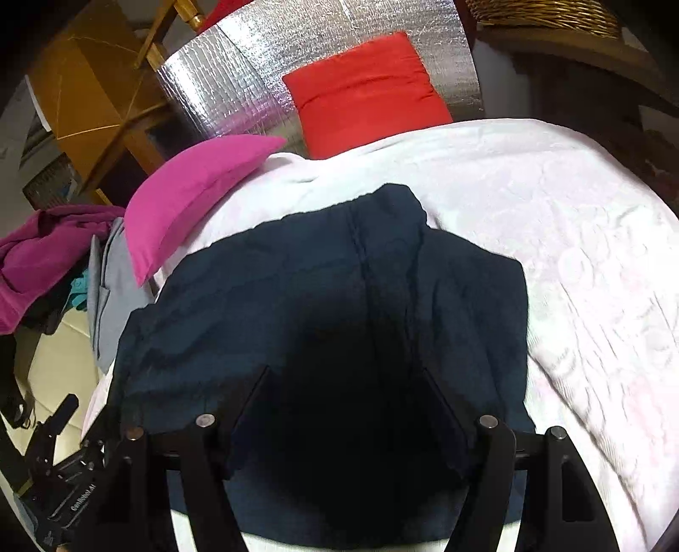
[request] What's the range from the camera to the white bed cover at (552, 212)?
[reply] Depth: 213 millimetres.
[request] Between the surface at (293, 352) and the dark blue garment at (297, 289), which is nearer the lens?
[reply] The closer one is the surface at (293, 352).
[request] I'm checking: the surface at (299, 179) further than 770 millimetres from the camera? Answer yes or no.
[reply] No
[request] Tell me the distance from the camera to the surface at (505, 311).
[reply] Around 145 millimetres.
